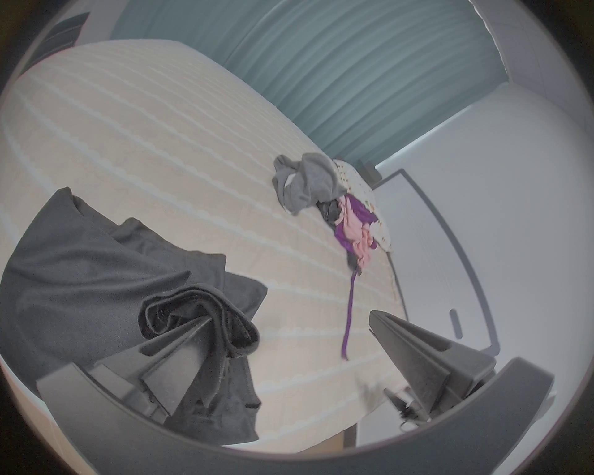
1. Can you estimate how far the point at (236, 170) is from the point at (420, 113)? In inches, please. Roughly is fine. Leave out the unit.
70
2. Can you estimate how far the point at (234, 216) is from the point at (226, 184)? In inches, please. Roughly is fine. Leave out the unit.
3
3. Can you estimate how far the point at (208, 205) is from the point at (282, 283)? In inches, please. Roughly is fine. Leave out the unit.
7
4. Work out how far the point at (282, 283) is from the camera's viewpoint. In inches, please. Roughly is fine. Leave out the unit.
11
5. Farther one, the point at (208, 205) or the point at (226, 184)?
point at (226, 184)
